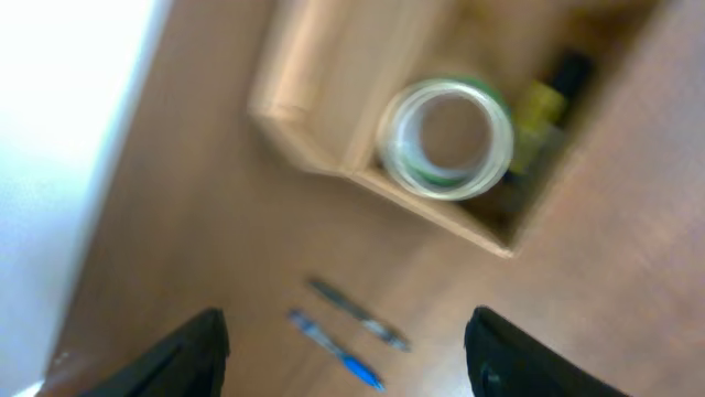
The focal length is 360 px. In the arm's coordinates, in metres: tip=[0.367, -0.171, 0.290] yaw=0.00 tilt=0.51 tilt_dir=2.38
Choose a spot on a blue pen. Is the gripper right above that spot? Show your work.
Blue pen: at (306, 325)
Going straight down, the gripper lands at: (448, 216)
Error right in the picture ≈ -0.181 m
Error up in the picture ≈ -0.166 m
Picture right, in the arm's axes = (cos(yaw), sin(yaw)) = (cos(0.00), sin(0.00)) = (1.000, 0.000)
Picture up, in the arm's axes = (-sin(yaw), cos(yaw)) = (0.000, 1.000)
Move = error right × picture right + error up × picture up = -0.181 × (1.000, 0.000) + (-0.166) × (0.000, 1.000) = (-0.181, -0.166) m
New position = tip + move = (0.367, -0.171) + (-0.181, -0.166) = (0.186, -0.337) m
Distance to move = √((-0.181)² + (-0.166)²) = 0.246 m
Lined up (within 0.02 m)? 0.246 ≥ 0.02, so no
